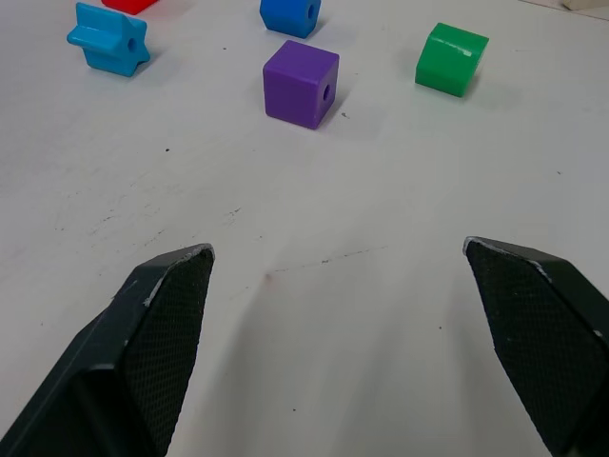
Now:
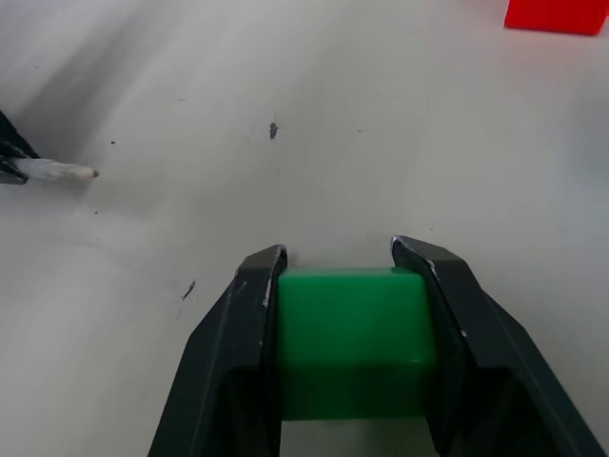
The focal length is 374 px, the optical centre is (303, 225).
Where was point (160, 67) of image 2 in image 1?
out of view
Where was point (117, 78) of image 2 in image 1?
out of view
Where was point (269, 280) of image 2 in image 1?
on the gripper
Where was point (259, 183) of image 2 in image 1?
out of view
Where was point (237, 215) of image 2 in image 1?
out of view
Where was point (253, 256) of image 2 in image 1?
on the gripper
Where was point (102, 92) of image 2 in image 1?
out of view
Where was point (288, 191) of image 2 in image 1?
out of view
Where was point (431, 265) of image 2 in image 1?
on the gripper
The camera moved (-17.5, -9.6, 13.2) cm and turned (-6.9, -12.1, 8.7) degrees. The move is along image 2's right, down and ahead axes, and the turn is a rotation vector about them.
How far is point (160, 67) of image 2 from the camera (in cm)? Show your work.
Same point in image 1: out of view, so can't triangulate
Estimated depth ~ 17.3 cm
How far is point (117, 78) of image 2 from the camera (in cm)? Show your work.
Same point in image 1: out of view, so can't triangulate
Estimated depth ~ 17.7 cm
